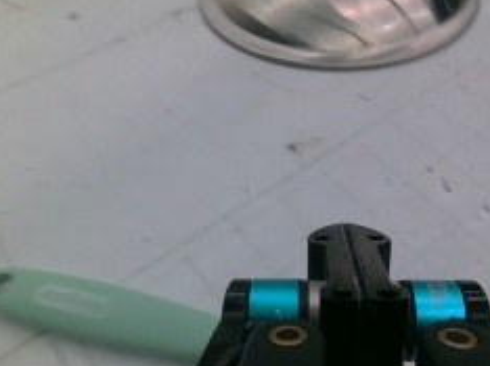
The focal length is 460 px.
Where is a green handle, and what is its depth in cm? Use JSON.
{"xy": [86, 310], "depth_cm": 13.5}
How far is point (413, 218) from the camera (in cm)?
15.8
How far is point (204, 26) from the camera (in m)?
0.23
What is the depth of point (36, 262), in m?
0.15
